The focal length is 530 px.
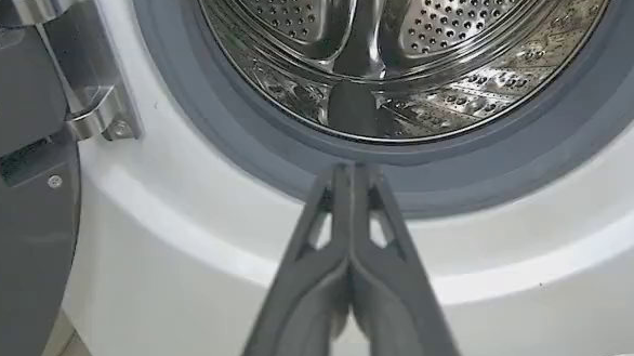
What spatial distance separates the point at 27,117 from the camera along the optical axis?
0.962 ft

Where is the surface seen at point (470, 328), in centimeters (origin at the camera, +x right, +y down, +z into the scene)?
(13.1, 13.1, 45.7)

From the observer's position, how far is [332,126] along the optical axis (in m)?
0.465

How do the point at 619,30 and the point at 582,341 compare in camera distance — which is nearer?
the point at 619,30

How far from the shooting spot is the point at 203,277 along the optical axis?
0.432 m

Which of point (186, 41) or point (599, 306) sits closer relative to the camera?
point (186, 41)

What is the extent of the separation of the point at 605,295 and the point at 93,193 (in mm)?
405

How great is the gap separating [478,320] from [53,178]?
34.2cm

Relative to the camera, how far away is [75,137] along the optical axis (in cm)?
32.8

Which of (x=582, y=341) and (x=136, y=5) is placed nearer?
(x=136, y=5)

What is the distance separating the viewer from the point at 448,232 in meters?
0.415

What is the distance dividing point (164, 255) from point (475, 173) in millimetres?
246

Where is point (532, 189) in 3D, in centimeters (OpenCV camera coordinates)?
(15.9, 0.9, 38.5)

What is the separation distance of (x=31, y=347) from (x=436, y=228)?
29.0 centimetres

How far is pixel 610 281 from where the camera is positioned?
41.2 centimetres

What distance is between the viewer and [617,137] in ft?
1.160

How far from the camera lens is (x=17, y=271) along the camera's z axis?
1.066ft

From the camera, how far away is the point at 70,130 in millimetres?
325

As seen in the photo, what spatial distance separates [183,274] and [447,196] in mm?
215

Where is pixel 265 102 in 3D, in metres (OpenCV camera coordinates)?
(-0.045, -0.063, 0.441)

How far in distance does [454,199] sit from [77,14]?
0.280m
